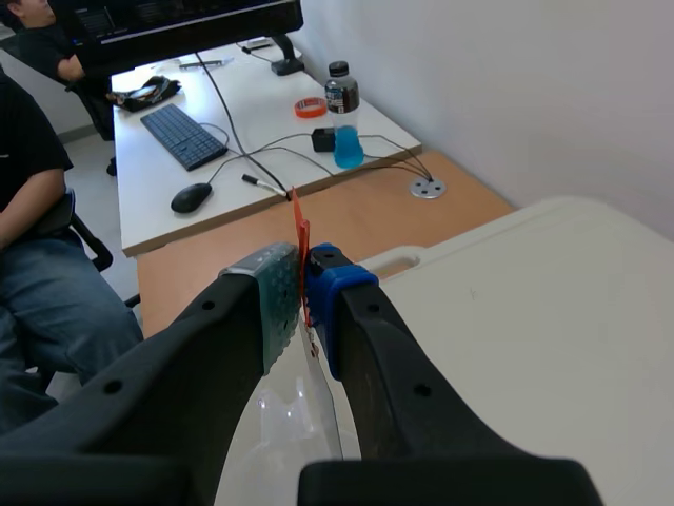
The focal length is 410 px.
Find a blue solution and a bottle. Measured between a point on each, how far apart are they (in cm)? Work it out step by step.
Blue solution: at (350, 155), depth ≈ 93.1 cm
Bottle: at (342, 94), depth ≈ 81.5 cm
Offset across the image ≈ 9.7 cm
Depth offset = 93.1 - 81.5 = 11.6 cm
Straight-line distance = √(offset across the image² + depth offset²) = √(9.7² + 11.6²) = 15.1 cm
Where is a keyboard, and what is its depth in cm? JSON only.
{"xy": [193, 147], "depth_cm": 106.2}
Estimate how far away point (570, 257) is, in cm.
39.6
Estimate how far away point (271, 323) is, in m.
0.11
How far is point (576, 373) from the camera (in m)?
0.31
